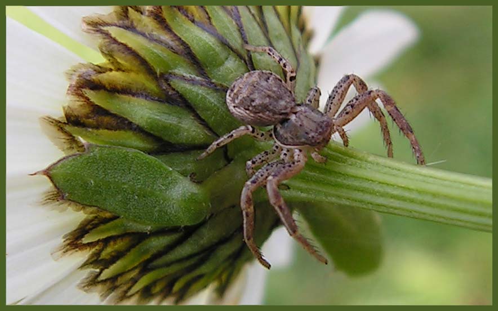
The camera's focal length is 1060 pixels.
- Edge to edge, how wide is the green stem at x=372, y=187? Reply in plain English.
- I'd say 0.3 centimeters.
